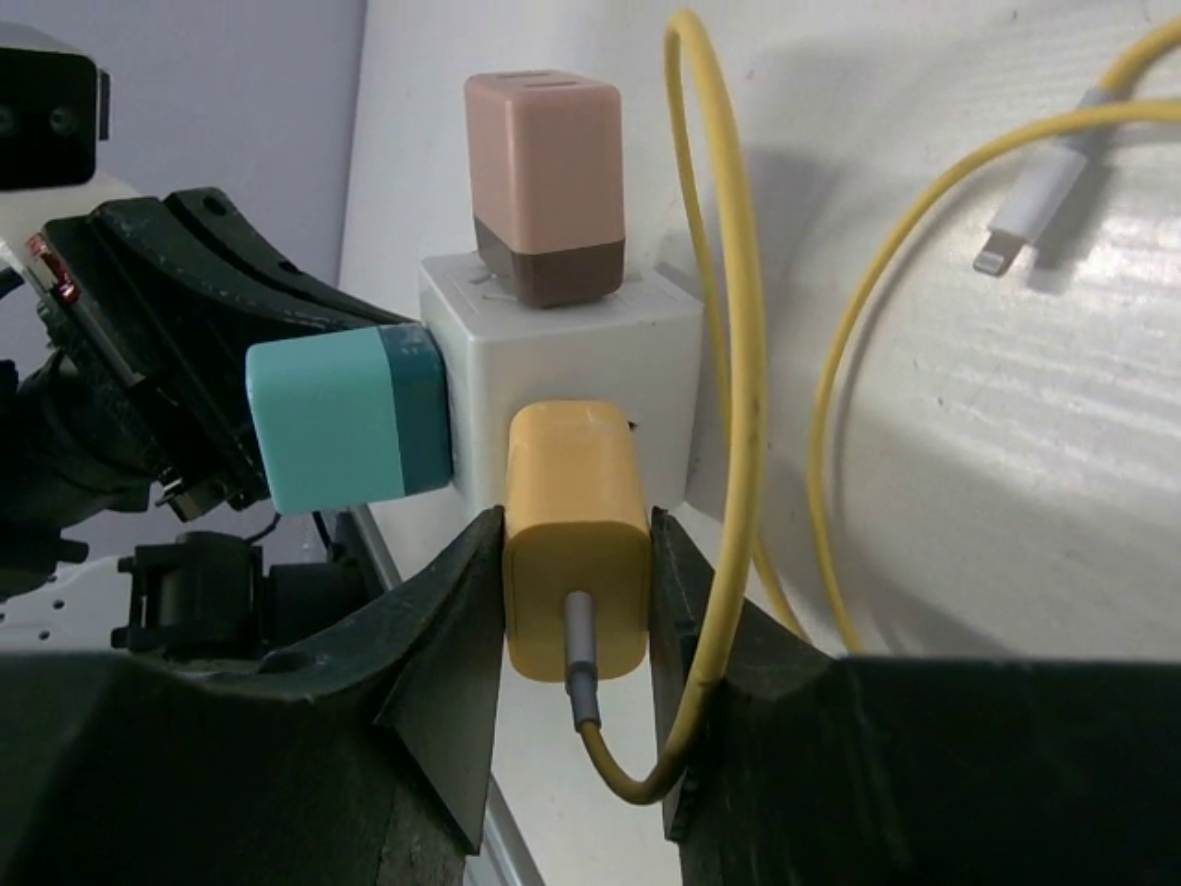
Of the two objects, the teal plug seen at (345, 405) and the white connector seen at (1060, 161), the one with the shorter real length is the white connector.
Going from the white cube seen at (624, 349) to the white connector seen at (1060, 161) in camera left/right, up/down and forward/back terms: 6.9 cm to the right, 2.5 cm up and 4.8 cm back.
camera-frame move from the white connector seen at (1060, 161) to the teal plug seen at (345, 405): 13.6 cm to the left, 3.7 cm down and 5.9 cm forward
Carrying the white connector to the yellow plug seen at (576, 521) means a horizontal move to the left in the frame.
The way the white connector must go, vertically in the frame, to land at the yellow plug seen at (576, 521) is down.
